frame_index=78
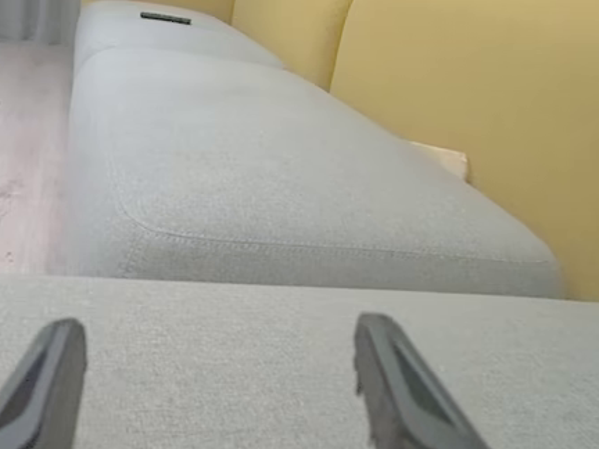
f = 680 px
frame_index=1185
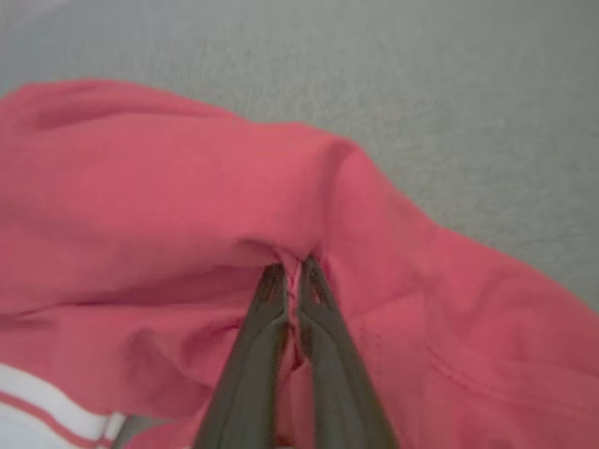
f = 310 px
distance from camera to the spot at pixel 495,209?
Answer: 14.3 cm
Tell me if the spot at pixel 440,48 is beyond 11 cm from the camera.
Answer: yes
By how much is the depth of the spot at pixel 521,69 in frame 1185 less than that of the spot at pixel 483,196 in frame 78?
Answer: 82.9 cm
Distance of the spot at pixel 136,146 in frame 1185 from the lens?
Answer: 11.9 cm
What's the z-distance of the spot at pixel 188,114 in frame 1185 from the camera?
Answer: 14.1 cm
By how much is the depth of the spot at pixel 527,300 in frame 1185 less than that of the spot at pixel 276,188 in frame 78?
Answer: 66.3 cm
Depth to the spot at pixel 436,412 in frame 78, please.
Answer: 8.8 cm
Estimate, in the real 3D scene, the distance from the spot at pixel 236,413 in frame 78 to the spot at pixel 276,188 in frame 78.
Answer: 46.6 cm
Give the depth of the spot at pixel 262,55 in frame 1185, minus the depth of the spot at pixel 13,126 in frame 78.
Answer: -185.9 cm
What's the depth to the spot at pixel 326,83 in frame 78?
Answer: 182.5 cm
